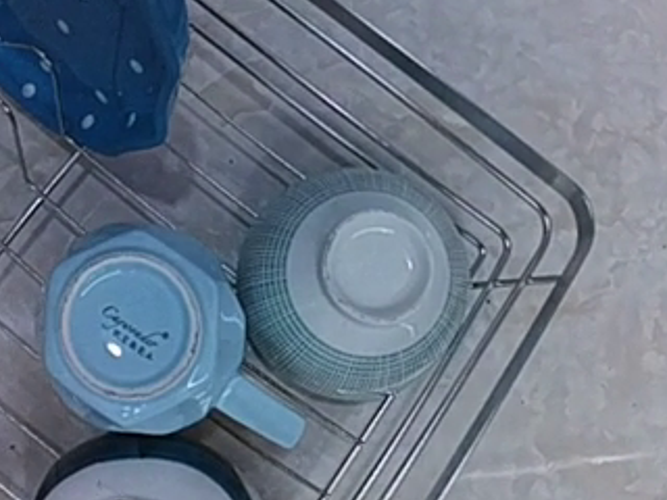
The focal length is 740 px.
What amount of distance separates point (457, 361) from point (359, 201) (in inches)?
4.74

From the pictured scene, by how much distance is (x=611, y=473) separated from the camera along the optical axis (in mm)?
388

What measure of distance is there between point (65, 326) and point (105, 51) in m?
0.13

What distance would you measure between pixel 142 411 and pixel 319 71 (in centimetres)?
23.6

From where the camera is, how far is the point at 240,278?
0.34 meters

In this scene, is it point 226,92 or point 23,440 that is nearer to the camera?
point 23,440

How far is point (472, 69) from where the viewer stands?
419 millimetres

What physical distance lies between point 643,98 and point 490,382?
8.28 inches

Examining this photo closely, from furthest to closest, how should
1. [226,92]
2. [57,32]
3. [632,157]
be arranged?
[632,157] > [226,92] > [57,32]

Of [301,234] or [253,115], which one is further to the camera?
[253,115]

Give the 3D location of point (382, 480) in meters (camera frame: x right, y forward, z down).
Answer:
(0.023, 0.368, 0.119)

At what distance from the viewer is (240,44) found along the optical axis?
1.306ft

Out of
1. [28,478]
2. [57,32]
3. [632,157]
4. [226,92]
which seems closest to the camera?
[57,32]

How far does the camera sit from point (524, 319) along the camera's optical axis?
0.40 metres

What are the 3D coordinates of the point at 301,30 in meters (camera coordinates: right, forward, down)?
(-0.020, 0.406, -0.124)

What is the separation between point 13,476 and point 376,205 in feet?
0.74

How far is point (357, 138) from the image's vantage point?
0.40 m

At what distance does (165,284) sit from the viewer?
0.23 meters

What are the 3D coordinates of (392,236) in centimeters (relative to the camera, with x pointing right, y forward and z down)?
(2.5, 30.4, -0.6)

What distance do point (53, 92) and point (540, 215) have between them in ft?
0.90

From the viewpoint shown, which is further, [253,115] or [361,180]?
[253,115]

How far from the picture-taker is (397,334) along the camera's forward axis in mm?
308

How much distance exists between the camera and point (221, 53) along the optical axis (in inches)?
15.55
